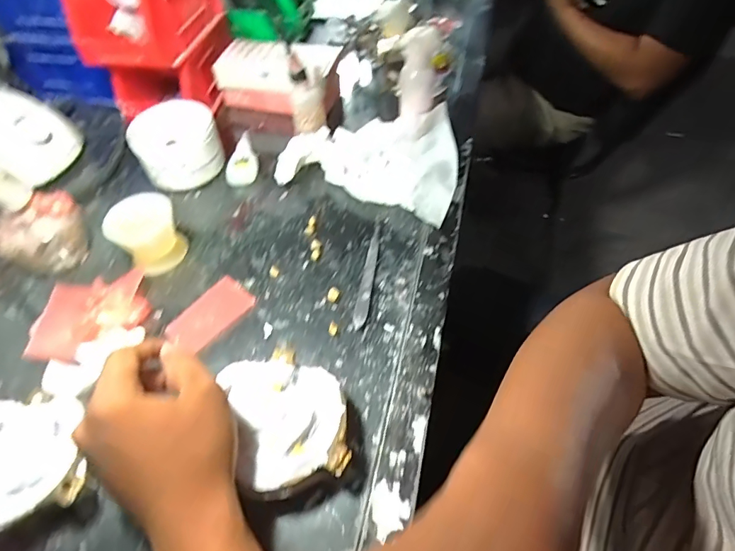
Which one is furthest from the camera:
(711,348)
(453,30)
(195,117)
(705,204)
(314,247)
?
(705,204)

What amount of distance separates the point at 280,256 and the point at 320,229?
5.7cm

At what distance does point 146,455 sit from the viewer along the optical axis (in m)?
0.249

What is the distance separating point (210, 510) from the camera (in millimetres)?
250

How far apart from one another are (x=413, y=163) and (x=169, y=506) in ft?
1.389

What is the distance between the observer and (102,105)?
620 mm

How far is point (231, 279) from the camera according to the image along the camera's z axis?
0.432 meters

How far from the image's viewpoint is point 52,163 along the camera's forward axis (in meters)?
0.521

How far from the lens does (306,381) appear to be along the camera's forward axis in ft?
1.105

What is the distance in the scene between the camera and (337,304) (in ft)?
1.360

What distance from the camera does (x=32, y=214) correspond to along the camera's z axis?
404mm

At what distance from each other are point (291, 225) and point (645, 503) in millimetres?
400

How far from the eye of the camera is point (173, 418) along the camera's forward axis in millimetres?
259

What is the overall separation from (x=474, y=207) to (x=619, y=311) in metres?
1.270

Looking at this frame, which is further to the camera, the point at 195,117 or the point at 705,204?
the point at 705,204

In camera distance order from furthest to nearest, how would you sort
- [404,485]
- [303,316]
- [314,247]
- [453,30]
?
[453,30], [314,247], [303,316], [404,485]

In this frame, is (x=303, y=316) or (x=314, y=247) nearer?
(x=303, y=316)

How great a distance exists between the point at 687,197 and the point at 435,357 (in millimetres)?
1648

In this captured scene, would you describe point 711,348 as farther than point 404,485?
No

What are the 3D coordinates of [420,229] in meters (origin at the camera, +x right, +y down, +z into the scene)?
(0.057, -0.050, 0.465)

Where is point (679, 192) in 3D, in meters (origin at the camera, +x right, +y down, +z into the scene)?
(1.116, -0.295, 1.559)

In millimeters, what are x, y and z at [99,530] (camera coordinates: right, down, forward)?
(-188, 179, 305)

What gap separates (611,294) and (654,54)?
2.190 ft
